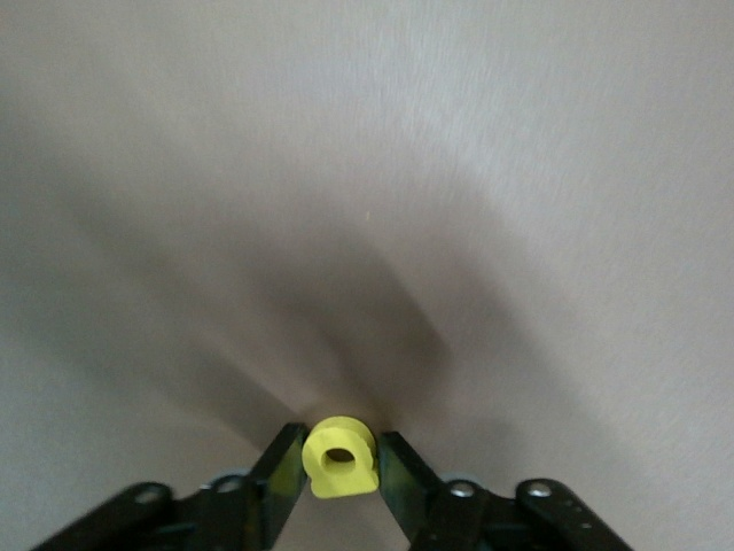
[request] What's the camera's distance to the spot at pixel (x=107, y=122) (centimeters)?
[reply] 13.8 centimeters
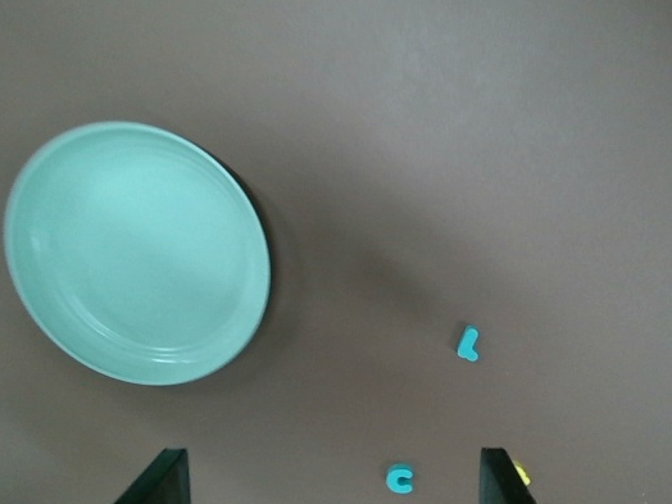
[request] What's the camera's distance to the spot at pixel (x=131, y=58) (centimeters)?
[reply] 36.4 centimeters
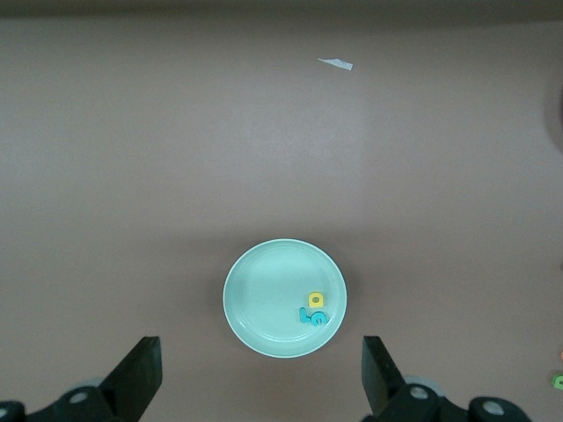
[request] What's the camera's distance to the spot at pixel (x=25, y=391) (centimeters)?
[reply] 58.5 centimeters
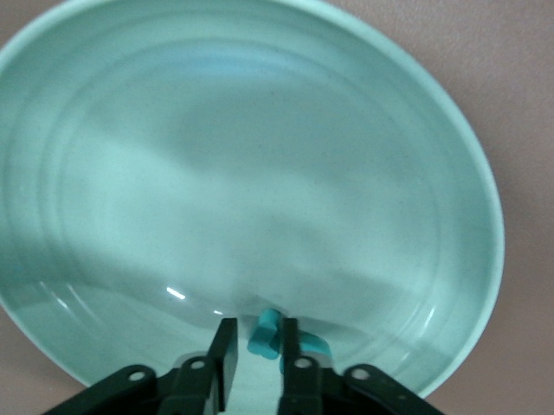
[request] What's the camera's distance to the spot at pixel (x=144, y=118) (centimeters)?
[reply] 12.3 centimeters
